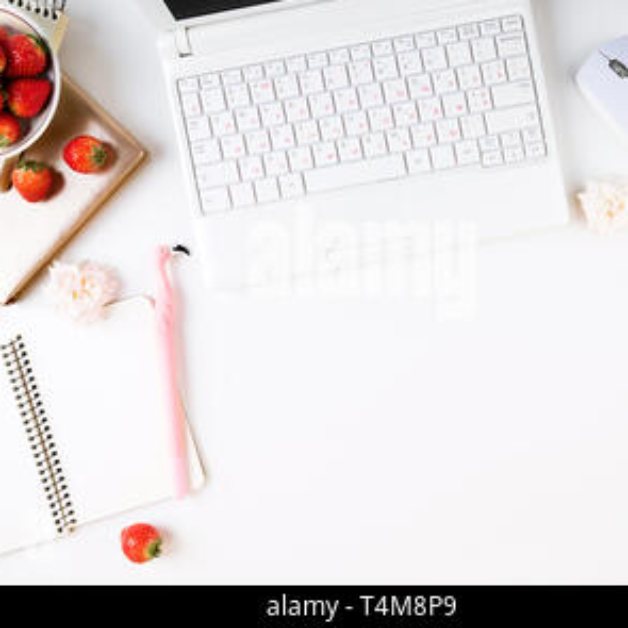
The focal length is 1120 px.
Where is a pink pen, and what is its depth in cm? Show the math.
Pixel: (171, 369)
Edge pixels: (160, 248), (182, 497)
Size in pixels = √((182 − 160)² + (497 − 248)²) = 250 px
Real size ≈ 18.1 cm
Distance = focal length × real size ÷ size in pixels = 1120 × 18.1 ÷ 250 = 81.1 cm
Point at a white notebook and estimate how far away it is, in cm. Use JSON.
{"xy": [39, 433], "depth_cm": 81.7}
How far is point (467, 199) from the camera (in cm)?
78.4
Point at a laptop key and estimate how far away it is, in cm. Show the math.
Pixel: (354, 173)
Edge pixels: (305, 182), (403, 164)
Size in pixels = √((403 − 305)² + (182 − 164)²) = 100 px
Real size ≈ 6.9 cm
Distance = focal length × real size ÷ size in pixels = 1120 × 6.9 ÷ 100 = 77.3 cm
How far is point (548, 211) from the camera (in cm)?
78.6
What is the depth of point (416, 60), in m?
0.777
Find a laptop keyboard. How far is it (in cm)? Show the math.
Pixel: (362, 113)
Edge pixels: (192, 143), (533, 84)
Size in pixels = √((533 − 192)² + (143 − 84)²) = 346 px
Real size ≈ 24.1 cm
Distance = focal length × real size ÷ size in pixels = 1120 × 24.1 ÷ 346 = 78.0 cm
